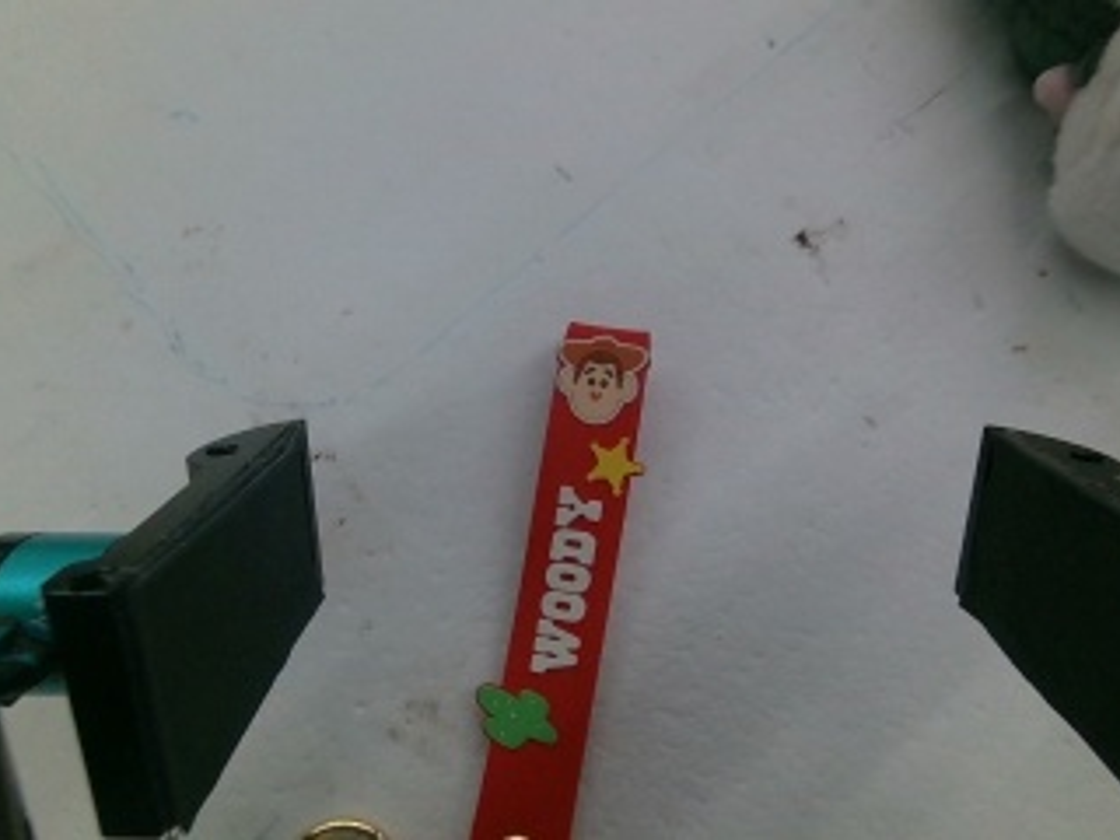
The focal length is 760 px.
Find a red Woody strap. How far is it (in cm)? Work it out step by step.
Position in the image: (540, 705)
Edges: (522, 578), (611, 596)
Size in the image = √((611 - 522)² + (596 - 578)²) = 91 px
Physical size ≈ 1.7 cm
Distance from the camera = focal length × physical size / size in the image = 760 × 1.7 / 91 = 14.2 cm
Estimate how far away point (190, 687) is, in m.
0.069
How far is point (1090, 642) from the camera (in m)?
0.078
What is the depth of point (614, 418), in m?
0.142
